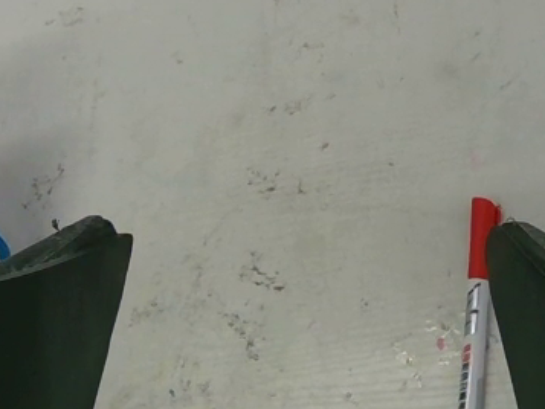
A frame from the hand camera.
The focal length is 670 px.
In this picture, how far from the camera is pixel column 89, row 188? Answer in cm.

45.0

Tell me how far into the scene pixel column 124, row 133 sits, measured from the camera. Answer in cm.

45.4

Range to pixel column 200, row 347? Answer in cm.

37.9

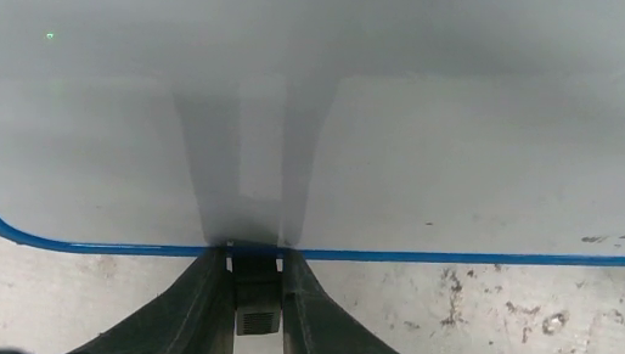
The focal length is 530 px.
In this picture, how far from the camera is pixel column 269, row 313? Answer in cm.

15.2

Tell me how far into the scene pixel column 366, row 194 sits, measured from the camera. Answer in cm.

13.0

Range to pixel column 586, row 5? Answer in cm.

8.1

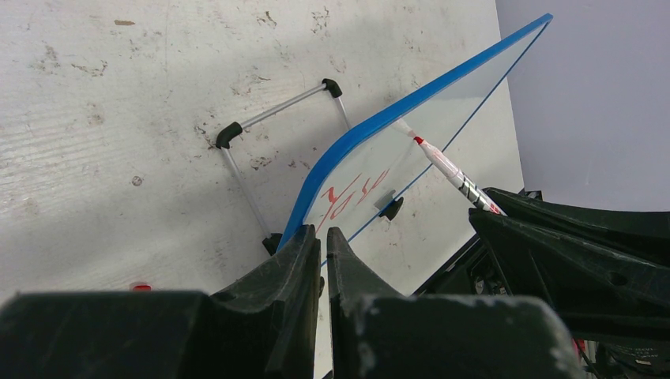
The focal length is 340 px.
In this picture, how far from the camera is pixel column 434, row 188? Answer in cm.

50.4

Tell me how far into the scene pixel column 228, row 141 sits, measured from the camera. Answer in cm.

27.9

Range to pixel column 303, row 174? Answer in cm.

33.8

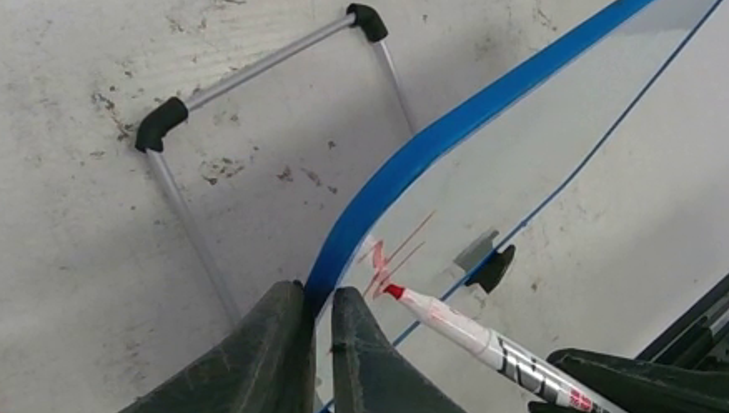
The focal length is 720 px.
In this picture, how far from the camera is pixel column 600, row 397? Answer in cm.

21.5

Tell me how far into the scene pixel column 357, row 14 sits, measured from the camera. Answer in cm.

37.3

Range to pixel column 348, row 388? Answer in cm.

8.9

